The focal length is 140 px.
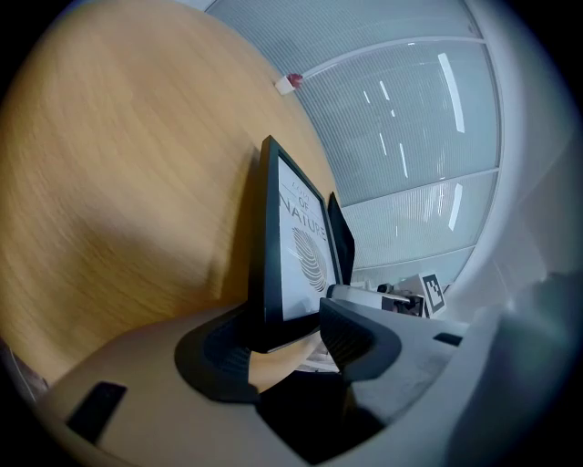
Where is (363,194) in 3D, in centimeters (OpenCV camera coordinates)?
(67.6, -35.5, 114.1)

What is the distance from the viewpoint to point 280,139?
9.48 inches

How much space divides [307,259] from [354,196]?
49.57 inches

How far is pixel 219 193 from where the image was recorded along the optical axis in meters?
0.110

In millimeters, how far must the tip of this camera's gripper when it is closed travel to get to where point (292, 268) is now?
25

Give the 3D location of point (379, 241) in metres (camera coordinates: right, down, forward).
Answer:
(1.064, 0.089, 1.464)

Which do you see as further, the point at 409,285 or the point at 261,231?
the point at 409,285

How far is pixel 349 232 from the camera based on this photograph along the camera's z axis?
20.50 inches

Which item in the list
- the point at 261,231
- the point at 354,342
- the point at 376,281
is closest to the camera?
the point at 354,342

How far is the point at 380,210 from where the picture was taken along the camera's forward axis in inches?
46.97

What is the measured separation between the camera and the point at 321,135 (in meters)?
0.900

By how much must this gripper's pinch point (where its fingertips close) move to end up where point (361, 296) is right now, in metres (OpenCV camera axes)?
(0.069, 0.015, 0.022)

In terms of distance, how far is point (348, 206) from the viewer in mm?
1274

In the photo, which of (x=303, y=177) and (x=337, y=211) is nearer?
(x=303, y=177)

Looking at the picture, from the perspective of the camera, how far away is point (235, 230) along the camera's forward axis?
0.119m

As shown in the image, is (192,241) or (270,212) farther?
(270,212)

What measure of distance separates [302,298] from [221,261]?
7.5 cm

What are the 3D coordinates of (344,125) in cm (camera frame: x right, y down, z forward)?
(39.8, -78.1, 80.4)

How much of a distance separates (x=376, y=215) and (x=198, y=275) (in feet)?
4.955

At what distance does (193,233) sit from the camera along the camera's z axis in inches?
3.38

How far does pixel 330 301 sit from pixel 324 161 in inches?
26.16

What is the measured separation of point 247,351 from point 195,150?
168 mm

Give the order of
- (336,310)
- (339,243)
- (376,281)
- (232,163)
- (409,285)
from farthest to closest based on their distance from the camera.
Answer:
1. (376,281)
2. (339,243)
3. (409,285)
4. (232,163)
5. (336,310)

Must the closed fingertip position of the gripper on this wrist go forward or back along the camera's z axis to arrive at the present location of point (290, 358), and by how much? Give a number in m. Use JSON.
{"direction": "forward", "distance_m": 0.026}

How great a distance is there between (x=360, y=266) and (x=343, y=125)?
5.913 feet

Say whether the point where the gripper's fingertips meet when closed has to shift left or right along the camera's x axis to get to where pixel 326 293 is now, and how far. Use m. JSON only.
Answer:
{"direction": "right", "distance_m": 0.032}

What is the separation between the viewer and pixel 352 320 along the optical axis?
67 millimetres
